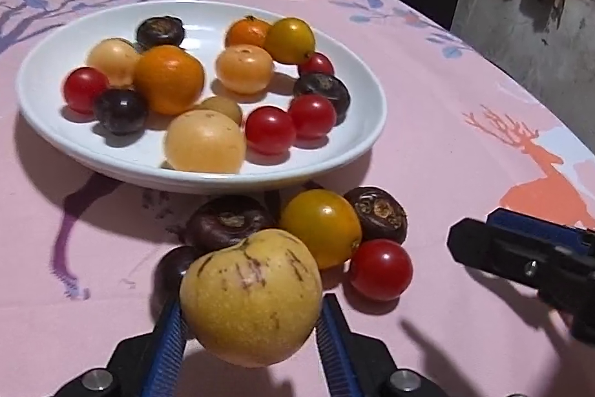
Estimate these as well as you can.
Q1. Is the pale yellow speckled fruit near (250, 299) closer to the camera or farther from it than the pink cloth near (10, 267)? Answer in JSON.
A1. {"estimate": "closer"}

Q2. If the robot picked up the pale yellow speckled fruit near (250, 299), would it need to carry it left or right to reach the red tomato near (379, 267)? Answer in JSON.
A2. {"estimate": "right"}

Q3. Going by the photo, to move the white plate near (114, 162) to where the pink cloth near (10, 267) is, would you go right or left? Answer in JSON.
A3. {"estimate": "left"}

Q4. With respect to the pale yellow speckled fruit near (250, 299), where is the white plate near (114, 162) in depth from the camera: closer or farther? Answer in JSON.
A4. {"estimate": "farther"}

